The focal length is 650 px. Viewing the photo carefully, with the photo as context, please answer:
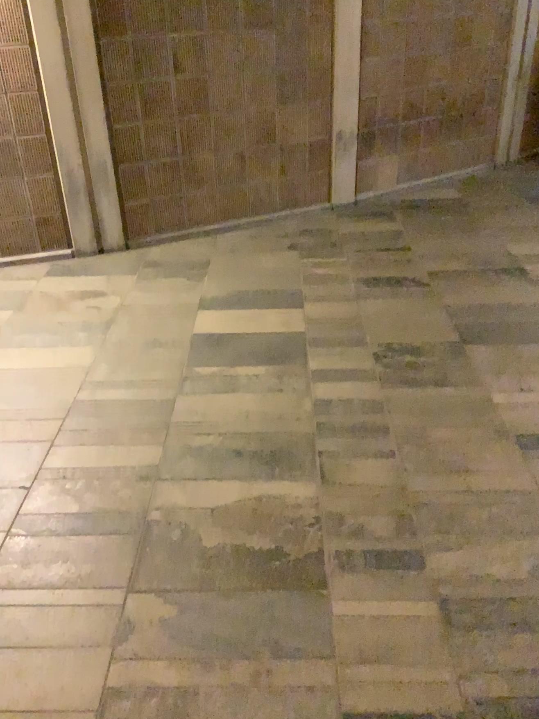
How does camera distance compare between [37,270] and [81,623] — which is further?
[37,270]

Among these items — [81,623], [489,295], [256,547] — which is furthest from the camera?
[489,295]

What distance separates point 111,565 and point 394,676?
902mm

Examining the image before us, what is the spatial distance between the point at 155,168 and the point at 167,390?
2116mm

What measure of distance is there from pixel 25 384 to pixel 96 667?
5.28ft

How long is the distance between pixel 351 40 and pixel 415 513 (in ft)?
12.5

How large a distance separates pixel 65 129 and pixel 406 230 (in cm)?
242

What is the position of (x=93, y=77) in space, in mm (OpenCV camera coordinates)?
(-1092, -1751, 3991)

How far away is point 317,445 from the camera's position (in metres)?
2.54

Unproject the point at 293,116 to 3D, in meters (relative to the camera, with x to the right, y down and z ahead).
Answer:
(0.17, -1.78, 4.74)

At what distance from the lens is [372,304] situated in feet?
11.9

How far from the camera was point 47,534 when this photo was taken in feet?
7.09

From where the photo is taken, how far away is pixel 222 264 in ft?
13.9

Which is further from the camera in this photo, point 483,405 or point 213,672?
point 483,405

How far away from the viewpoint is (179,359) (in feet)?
10.4

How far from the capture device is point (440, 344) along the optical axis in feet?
10.5

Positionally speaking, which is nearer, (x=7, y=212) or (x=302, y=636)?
(x=302, y=636)

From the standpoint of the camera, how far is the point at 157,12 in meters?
4.00

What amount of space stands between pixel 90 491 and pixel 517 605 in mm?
1447

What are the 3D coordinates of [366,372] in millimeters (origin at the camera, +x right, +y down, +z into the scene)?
(448, 57, 3006)

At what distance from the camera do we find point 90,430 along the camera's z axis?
2.67 meters

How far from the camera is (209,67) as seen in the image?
14.2 feet

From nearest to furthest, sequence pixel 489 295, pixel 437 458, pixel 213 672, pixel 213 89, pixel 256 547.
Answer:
1. pixel 213 672
2. pixel 256 547
3. pixel 437 458
4. pixel 489 295
5. pixel 213 89
